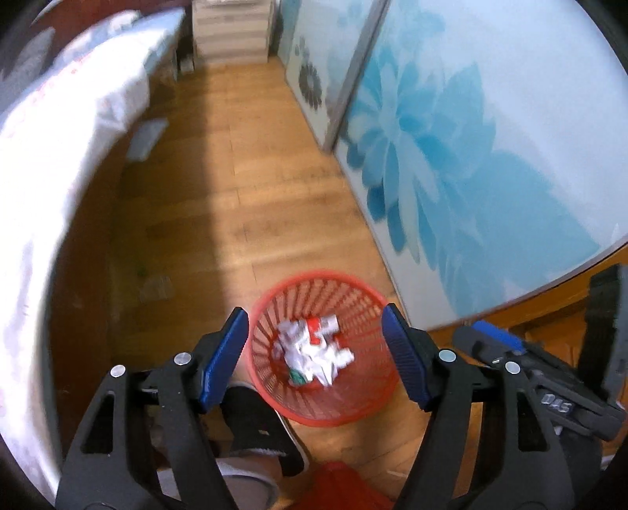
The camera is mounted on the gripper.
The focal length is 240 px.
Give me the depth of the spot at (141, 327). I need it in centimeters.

about 52.1 centimetres

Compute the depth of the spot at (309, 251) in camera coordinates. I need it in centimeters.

about 71.4 centimetres

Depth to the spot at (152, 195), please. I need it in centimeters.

about 68.5 centimetres

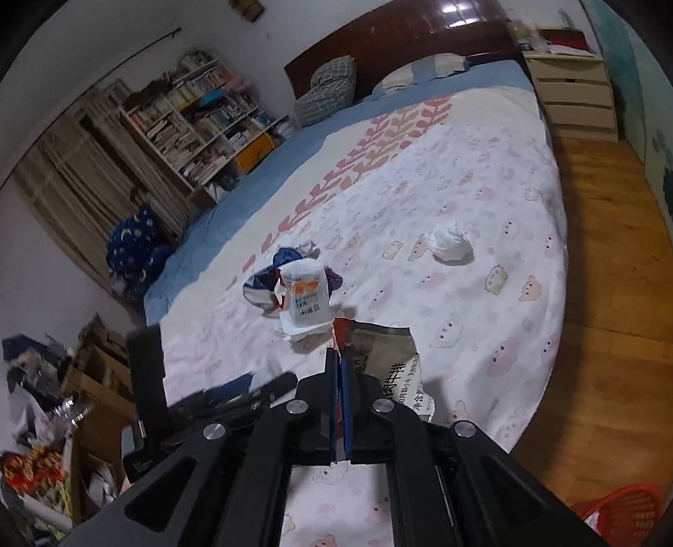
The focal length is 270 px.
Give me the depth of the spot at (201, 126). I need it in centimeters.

about 194.5 centimetres

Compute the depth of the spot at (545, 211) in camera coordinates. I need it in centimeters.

about 23.8 centimetres

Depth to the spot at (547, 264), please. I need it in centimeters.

about 20.7 centimetres

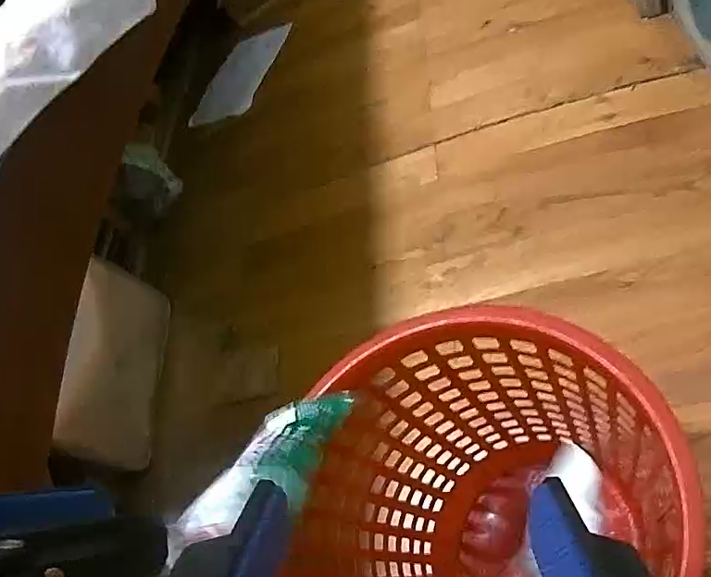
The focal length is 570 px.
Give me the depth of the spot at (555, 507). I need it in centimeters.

about 9.7 centimetres

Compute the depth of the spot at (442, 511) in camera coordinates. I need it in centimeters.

about 46.7 centimetres

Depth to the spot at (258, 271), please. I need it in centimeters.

about 83.8 centimetres

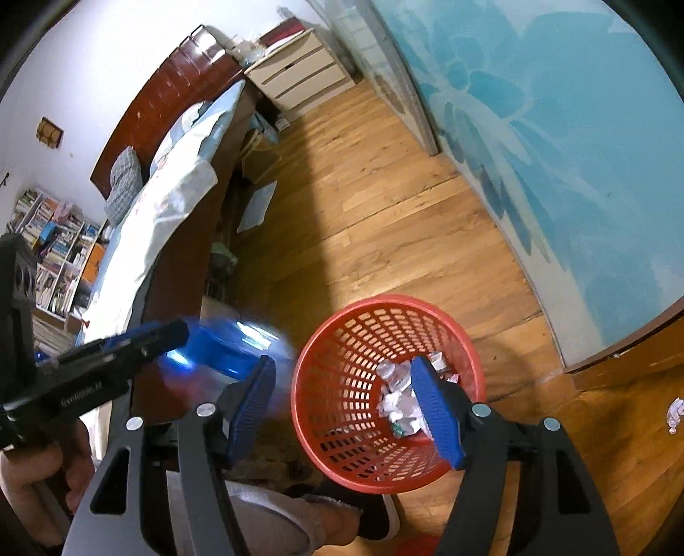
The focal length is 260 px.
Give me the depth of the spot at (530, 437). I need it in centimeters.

about 6.4 centimetres

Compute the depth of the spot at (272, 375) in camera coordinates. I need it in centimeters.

about 11.4 centimetres

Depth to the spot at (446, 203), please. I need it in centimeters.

about 65.1 centimetres

